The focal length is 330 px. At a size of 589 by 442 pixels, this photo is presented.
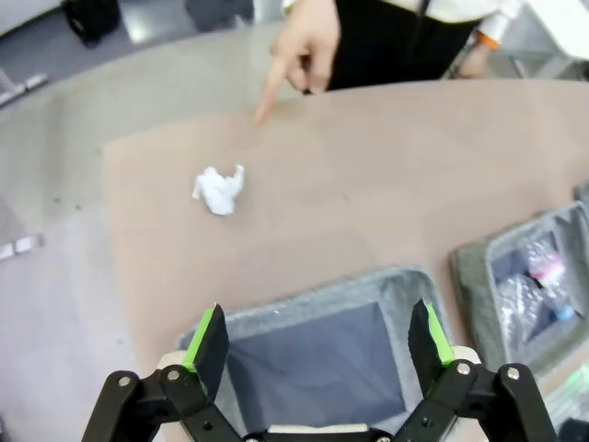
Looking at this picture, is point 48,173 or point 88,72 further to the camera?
point 88,72

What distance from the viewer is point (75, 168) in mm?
1309

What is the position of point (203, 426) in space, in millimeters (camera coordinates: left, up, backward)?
(26, -54, -76)

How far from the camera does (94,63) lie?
148.6cm

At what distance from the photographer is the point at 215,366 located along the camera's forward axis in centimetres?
11.8

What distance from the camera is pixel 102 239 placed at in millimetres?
1242

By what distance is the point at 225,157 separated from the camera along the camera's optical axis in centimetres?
44.4

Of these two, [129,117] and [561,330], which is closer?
[561,330]

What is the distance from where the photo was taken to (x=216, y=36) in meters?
1.593

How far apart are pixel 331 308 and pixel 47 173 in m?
1.588

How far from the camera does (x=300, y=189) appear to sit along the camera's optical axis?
0.445 meters

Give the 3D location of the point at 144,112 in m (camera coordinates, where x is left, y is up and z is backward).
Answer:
(0.741, 0.543, -1.424)

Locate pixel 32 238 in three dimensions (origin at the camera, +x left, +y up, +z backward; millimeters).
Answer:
(1236, -61, -1193)

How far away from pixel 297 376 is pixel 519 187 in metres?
0.477

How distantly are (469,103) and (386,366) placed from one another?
46.6 cm

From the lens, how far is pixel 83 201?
127.3 centimetres

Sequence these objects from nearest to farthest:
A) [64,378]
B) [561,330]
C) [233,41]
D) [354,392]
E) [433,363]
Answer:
[433,363]
[354,392]
[561,330]
[64,378]
[233,41]

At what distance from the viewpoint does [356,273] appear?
1.397 ft

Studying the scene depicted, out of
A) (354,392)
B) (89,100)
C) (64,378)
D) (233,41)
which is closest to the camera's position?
(354,392)

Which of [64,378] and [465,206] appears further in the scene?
[64,378]

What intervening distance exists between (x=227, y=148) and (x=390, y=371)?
0.371 m

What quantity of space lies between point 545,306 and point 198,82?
1634 mm

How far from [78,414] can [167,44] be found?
6.232 feet
